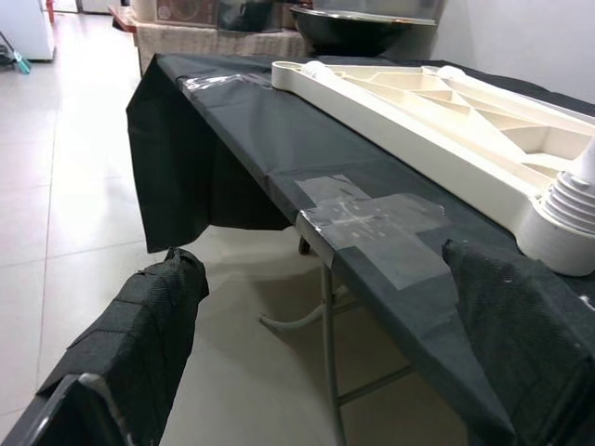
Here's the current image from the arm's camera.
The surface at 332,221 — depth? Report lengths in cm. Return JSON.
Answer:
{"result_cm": 30.5}
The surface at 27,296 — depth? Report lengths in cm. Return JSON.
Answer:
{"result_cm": 106.4}
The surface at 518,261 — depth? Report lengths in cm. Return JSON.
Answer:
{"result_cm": 7.9}
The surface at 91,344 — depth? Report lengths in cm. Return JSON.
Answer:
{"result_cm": 6.5}
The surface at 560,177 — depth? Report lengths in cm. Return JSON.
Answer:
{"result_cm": 27.3}
